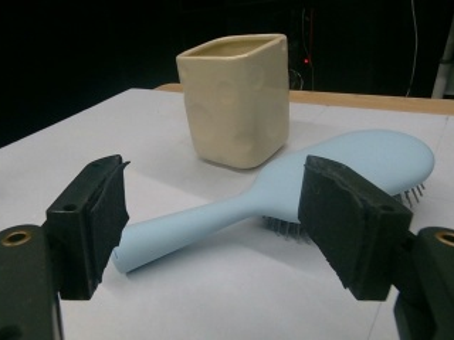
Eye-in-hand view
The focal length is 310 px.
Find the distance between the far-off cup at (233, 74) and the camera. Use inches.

9.4 in.

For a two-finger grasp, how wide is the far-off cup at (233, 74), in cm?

9.3 cm.

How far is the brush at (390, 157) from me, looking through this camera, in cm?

19.5 cm.

